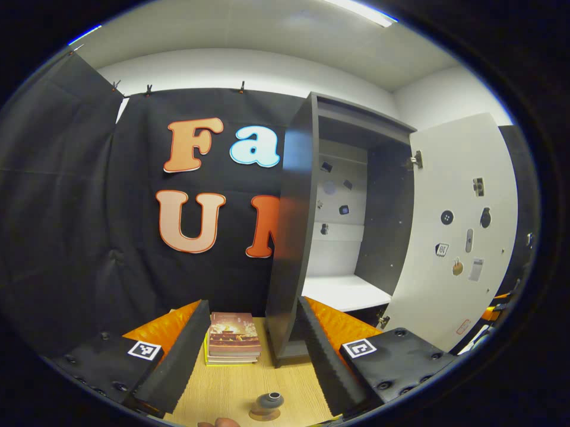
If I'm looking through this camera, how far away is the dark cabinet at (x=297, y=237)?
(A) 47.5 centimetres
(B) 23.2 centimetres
(A) 47.5 centimetres

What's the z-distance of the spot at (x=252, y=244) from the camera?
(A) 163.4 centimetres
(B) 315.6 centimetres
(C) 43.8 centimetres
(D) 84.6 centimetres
(D) 84.6 centimetres

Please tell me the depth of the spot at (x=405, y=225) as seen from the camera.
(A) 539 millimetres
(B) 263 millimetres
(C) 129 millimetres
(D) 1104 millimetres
(A) 539 millimetres

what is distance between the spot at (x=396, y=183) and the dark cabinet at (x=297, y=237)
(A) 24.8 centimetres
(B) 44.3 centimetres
(B) 44.3 centimetres

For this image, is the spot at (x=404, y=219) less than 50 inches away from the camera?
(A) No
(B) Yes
(B) Yes

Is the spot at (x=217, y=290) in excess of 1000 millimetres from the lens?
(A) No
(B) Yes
(A) No

